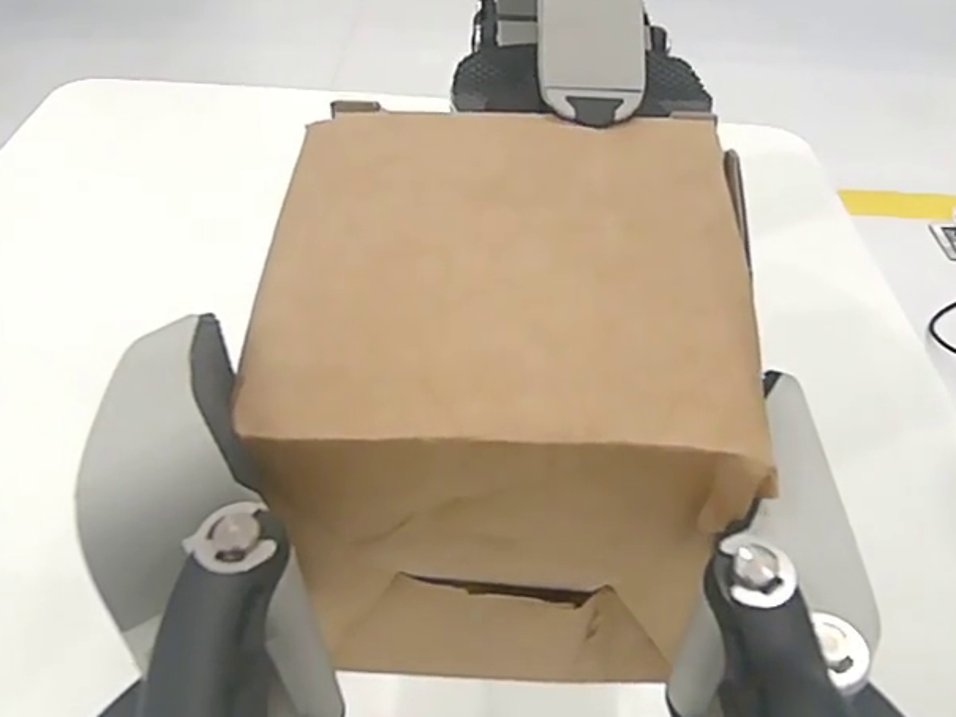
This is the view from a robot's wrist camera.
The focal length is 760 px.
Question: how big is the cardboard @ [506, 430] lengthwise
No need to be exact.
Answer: Roughly 4 inches.

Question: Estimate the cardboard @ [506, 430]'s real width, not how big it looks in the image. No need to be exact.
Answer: My estimate is 3 inches.

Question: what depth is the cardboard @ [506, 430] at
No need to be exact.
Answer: It's about 4 inches away.

